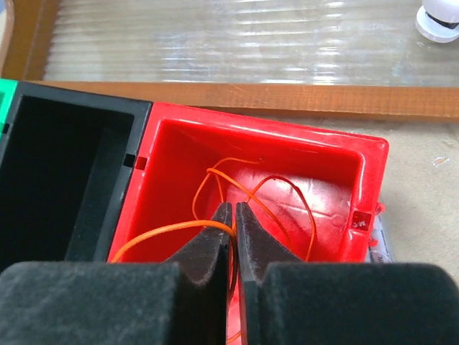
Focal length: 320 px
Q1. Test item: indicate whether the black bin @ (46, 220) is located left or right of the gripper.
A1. Left

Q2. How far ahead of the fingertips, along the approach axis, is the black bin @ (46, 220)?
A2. ~47 mm

